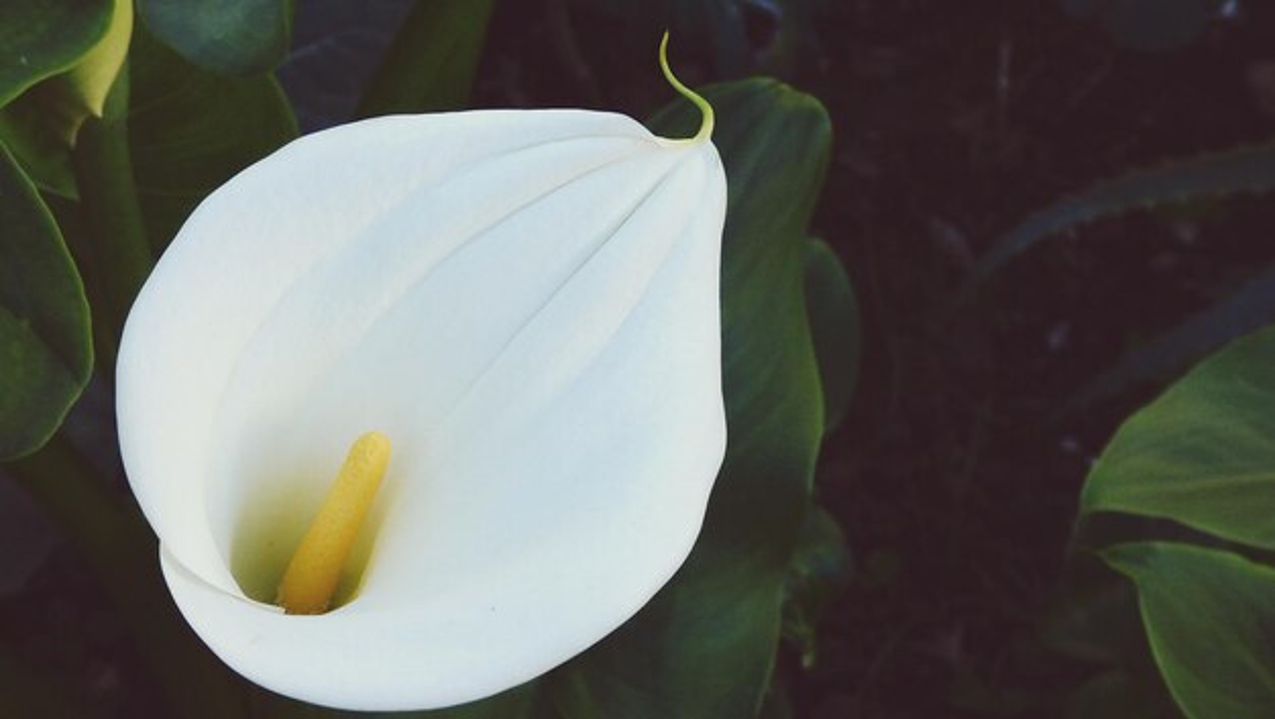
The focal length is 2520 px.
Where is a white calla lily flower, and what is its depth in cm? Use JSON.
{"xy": [449, 369], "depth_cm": 48.3}
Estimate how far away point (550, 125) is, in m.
0.447
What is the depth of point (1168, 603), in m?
0.563
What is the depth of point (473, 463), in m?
0.475
